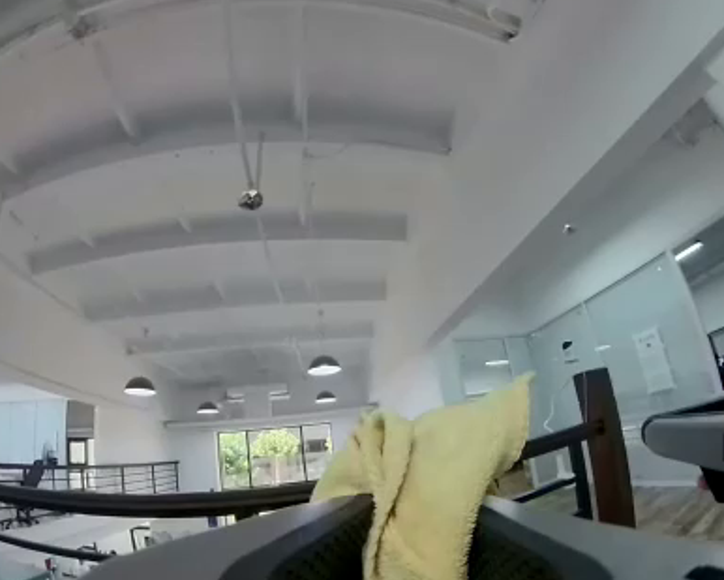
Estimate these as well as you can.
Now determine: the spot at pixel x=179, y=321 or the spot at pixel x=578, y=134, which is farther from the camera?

the spot at pixel x=179, y=321

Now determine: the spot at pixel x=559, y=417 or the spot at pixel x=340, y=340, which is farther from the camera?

the spot at pixel x=340, y=340

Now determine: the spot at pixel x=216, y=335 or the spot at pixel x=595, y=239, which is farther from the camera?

the spot at pixel x=216, y=335

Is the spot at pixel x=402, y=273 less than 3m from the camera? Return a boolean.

false

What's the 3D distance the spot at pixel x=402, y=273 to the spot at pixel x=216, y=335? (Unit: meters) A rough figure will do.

approximately 3.7m

